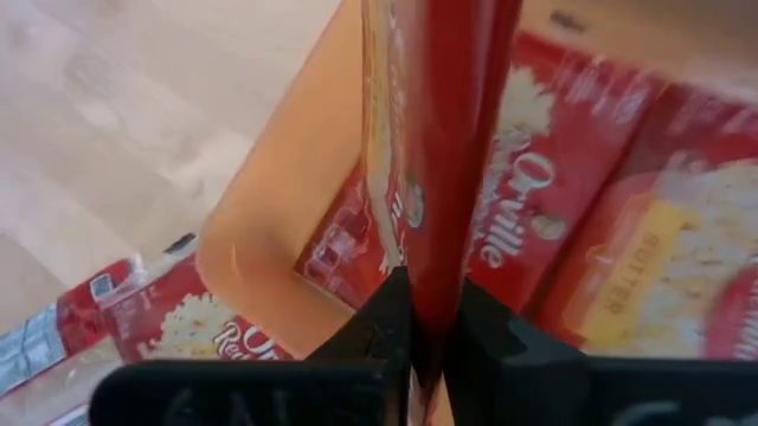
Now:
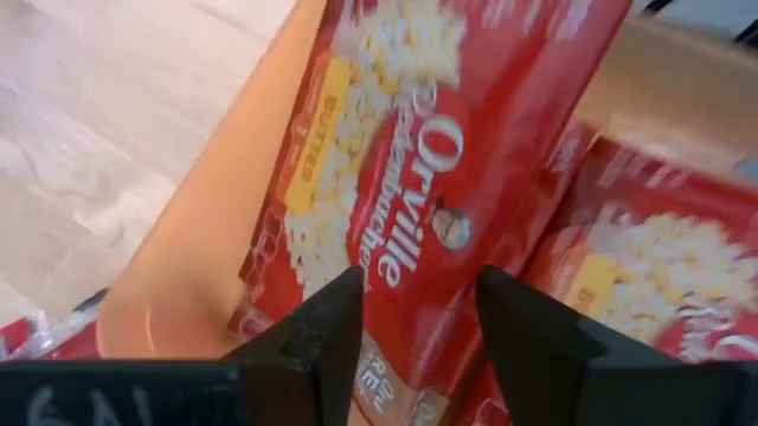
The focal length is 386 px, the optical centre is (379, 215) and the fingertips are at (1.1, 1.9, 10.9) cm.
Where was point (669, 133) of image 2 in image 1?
[749, 74]
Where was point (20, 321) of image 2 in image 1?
[121, 261]
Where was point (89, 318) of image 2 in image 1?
[177, 259]
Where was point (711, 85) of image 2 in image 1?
out of view
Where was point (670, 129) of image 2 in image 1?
[749, 71]
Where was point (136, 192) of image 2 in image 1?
[215, 150]
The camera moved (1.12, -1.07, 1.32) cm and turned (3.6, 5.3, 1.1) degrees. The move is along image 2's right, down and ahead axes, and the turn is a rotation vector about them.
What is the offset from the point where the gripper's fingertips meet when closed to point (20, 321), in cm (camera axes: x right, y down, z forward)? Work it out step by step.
In image 1: (121, 261)
Lens distortion: small
Corrected for the turn = (121, 261) rotated by (-3.6, -5.3, -1.1) degrees = (64, 296)
Disparity in x = 64 - 20 = 44 px
Pixels from centre = 64 - 379 = -315 px
Depth = (focal length * move right - pixels from centre * move ahead) / disparity = (386 * 1.12 - (-315) * 1.32) / 44 = (432.32 - (-415.8)) / 44 = 848.12 / 44 = 19.3 cm
Right of the camera: about -18.2 cm
Down from the camera: about 5.4 cm
Offset = (right, down, depth) - fingertips = (-18.2, 5.4, 19.3) - (1.1, 1.9, 10.9) = (-19.3, 3.5, 8.4) cm
Between the fingers? no
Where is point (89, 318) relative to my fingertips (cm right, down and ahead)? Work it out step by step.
In image 1: (177, 259)
Lens distortion: small
Corrected for the turn = (177, 259) rotated by (-3.6, -5.3, -1.1) degrees = (128, 291)
Disparity in x = 128 - 89 = 39 px
Pixels from centre = 128 - 379 = -251 px
Depth = (focal length * move right - pixels from centre * move ahead) / disparity = (386 * 1.12 - (-251) * 1.32) / 39 = (432.32 - (-331.32)) / 39 = 763.64 / 39 = 19.6 cm
Right of the camera: about -15.0 cm
Down from the camera: about 5.4 cm
Offset = (right, down, depth) - fingertips = (-15.0, 5.4, 19.6) - (1.1, 1.9, 10.9) = (-16.1, 3.5, 8.7) cm
Between the fingers? no
